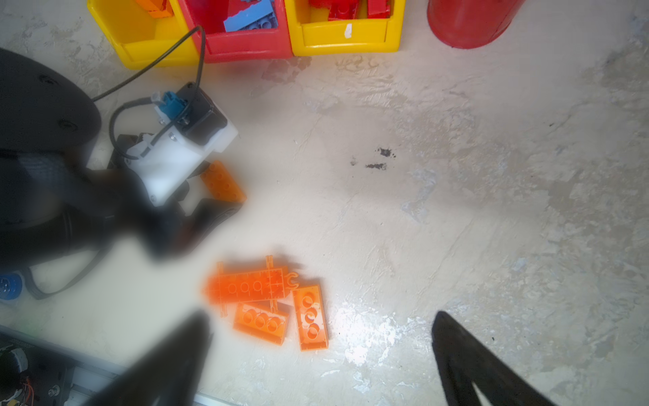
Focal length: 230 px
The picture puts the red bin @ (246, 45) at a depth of 10.7 in.
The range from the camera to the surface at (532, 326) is 9.0 in.
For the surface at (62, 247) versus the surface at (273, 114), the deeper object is the surface at (273, 114).
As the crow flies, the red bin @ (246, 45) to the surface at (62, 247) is 9.8 in.
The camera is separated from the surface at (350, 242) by 10.6 in.
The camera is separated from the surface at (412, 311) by 9.9 in.
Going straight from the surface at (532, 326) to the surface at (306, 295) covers 9.1 in.
